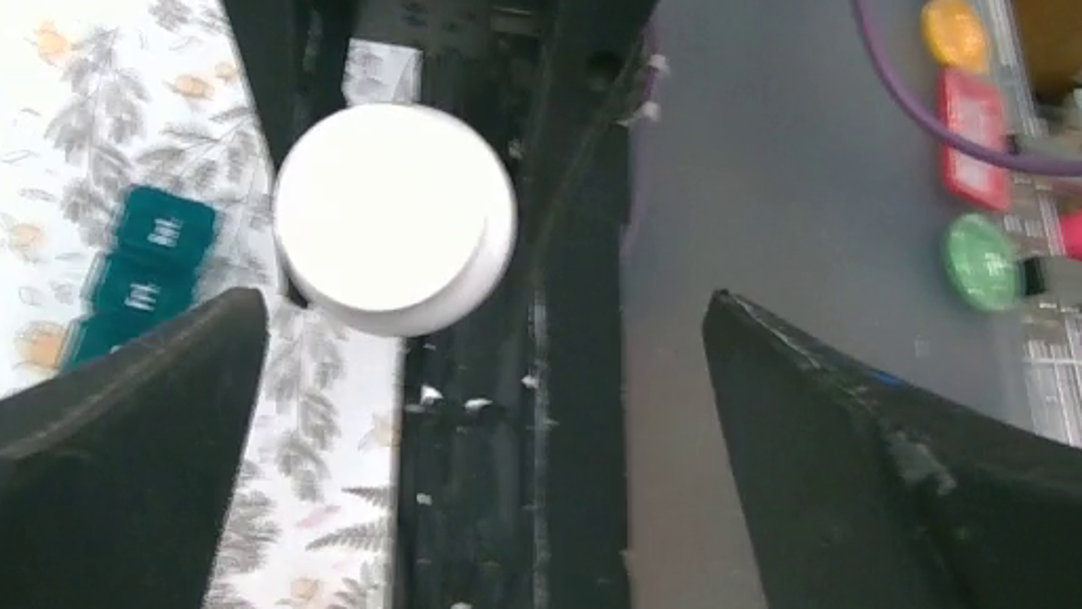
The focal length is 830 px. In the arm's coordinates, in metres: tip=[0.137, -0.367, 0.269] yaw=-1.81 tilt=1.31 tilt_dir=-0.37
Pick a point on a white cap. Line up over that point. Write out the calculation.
White cap: at (394, 201)
Going straight down, the gripper lands at: (461, 322)
Gap right in the image ≈ -0.017 m
Gap up in the image ≈ 0.019 m
Image right, in the arm's axes = (cos(yaw), sin(yaw)) = (cos(-1.81), sin(-1.81)) = (-0.237, -0.972)
Image up, in the arm's axes = (-sin(yaw), cos(yaw)) = (0.972, -0.237)
Move = gap right × image right + gap up × image up = -0.017 × (-0.237, -0.972) + 0.019 × (0.972, -0.237) = (0.022, 0.012) m
New position = tip + move = (0.137, -0.367) + (0.022, 0.012) = (0.159, -0.355) m
Length of the move = √(0.022² + 0.012²) = 0.025 m
Lined up before the move (within 0.02 m)? 0.025 ≥ 0.02, so no
